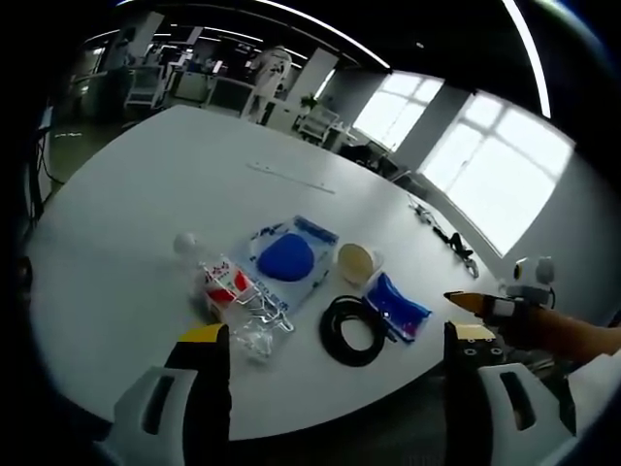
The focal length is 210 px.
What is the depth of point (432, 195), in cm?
246.8
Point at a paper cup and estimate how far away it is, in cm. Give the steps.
Pixel: (359, 261)
Edge pixels: (342, 246), (372, 275)
Size in pixels = sqrt((372 - 342)^2 + (275 - 246)^2) = 42 px
True size ≈ 7.5 cm
Distance = focal length * true size / size in pixels = 210 * 7.5 / 42 = 37.5 cm
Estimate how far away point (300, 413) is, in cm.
15.8
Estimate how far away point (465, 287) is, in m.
0.705
